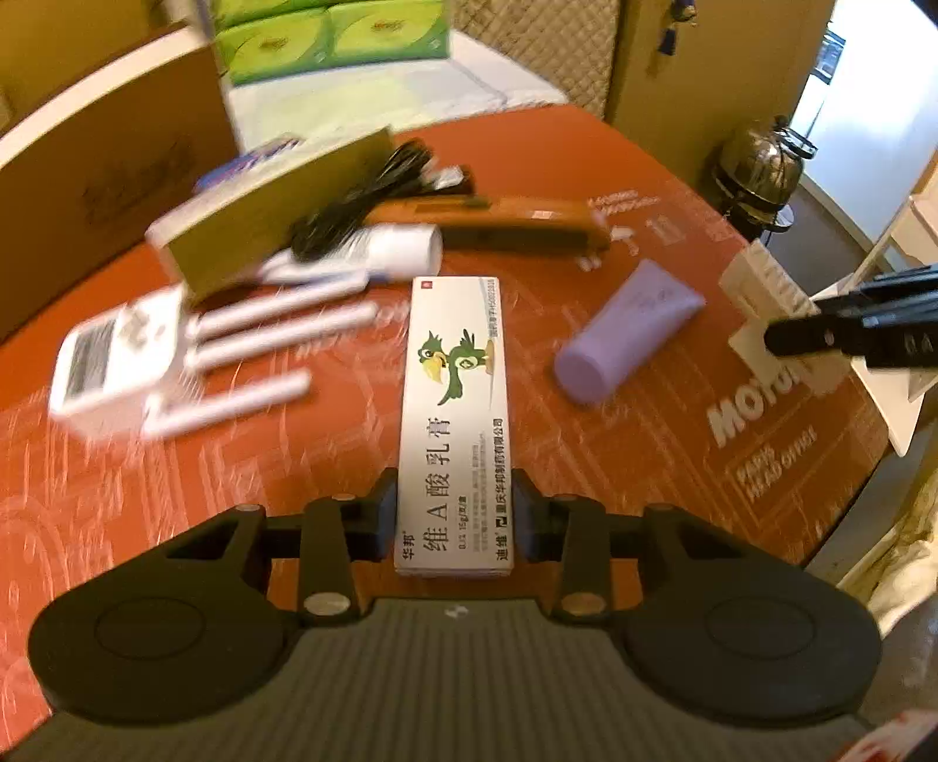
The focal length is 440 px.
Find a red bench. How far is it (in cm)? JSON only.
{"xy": [673, 469], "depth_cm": 17.3}
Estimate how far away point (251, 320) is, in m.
0.200
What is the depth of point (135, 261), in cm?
24.4
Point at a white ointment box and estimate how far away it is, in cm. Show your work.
Location: (454, 411)
Opposite edges: (400, 426), (509, 426)
Size in pixels = 509 - 400 = 109 px
Physical size ~ 3.9 cm
Depth = focal length * physical size / size in pixels = 440 * 3.9 / 109 = 15.7 cm
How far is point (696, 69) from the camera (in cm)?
71.6
